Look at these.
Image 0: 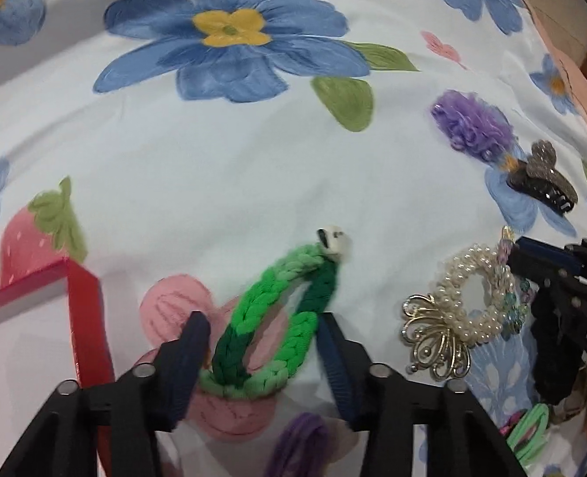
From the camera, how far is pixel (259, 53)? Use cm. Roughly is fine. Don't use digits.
Twenty-one centimetres
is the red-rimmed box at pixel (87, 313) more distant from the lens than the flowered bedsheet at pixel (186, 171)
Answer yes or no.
No
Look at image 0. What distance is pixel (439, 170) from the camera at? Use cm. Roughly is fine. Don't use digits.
Seventeen centimetres
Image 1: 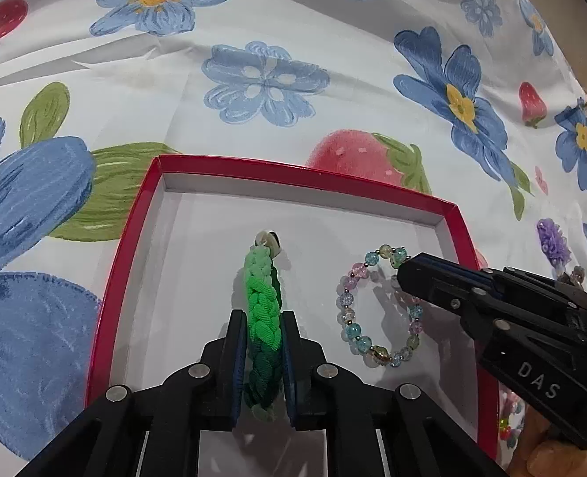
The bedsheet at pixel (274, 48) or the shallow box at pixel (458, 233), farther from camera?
The bedsheet
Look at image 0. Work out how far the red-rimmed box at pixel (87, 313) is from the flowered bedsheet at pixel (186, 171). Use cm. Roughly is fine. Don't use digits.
Nine centimetres
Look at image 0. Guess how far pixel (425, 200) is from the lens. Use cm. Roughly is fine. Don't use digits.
Fifteen centimetres
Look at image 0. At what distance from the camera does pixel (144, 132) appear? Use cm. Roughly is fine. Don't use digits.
Fifteen centimetres
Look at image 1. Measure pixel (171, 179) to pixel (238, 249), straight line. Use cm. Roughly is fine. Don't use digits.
Six centimetres
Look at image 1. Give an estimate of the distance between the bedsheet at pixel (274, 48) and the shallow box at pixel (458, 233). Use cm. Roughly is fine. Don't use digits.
Twenty-three centimetres
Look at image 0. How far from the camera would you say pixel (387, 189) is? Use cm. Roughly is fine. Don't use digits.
Fifteen centimetres
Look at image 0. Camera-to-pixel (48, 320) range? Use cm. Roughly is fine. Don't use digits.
Ten centimetres
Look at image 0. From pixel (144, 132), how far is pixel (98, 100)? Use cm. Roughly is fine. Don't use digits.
Seven centimetres
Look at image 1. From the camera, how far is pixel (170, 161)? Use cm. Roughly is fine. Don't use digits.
Fourteen centimetres
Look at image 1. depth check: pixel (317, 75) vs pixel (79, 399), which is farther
Pixel (317, 75)
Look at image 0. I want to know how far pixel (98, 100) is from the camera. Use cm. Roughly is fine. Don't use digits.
Sixteen centimetres
